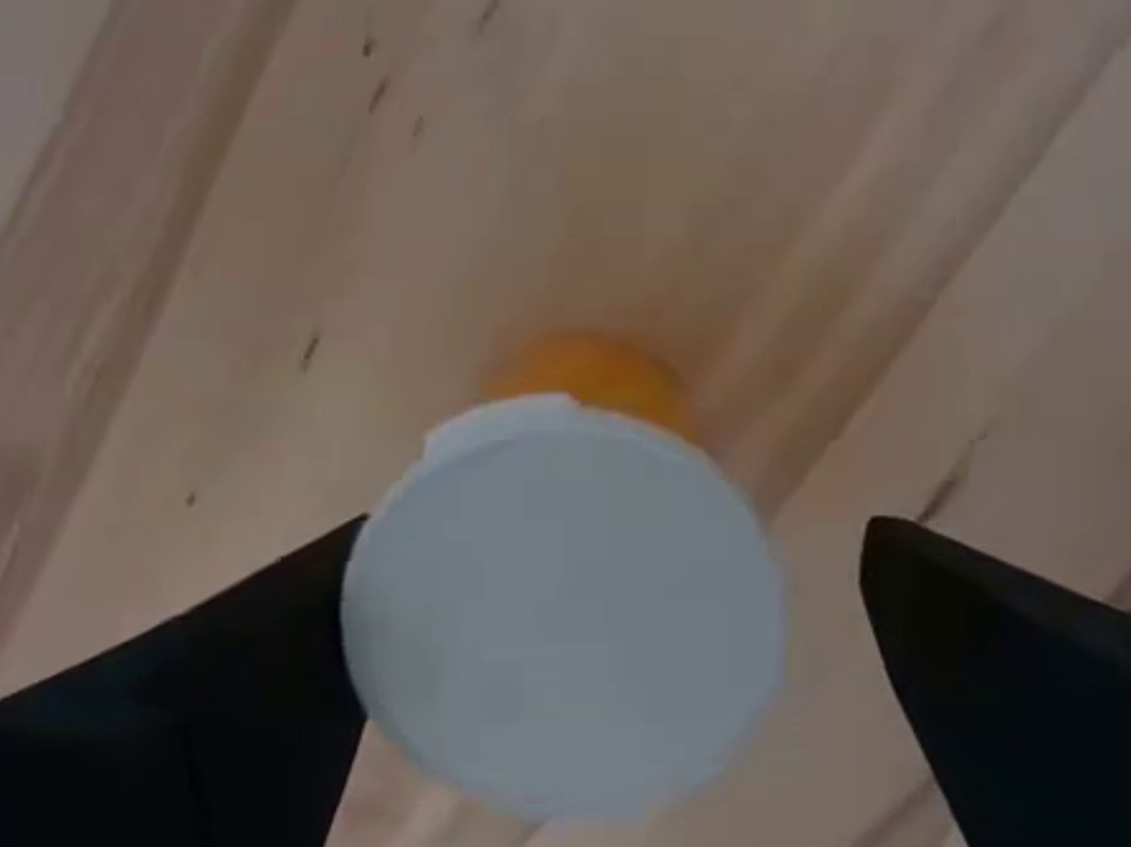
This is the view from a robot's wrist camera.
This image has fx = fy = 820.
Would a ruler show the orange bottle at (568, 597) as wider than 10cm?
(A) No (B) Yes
(A)
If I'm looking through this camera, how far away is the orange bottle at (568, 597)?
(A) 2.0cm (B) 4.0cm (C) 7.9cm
(C)
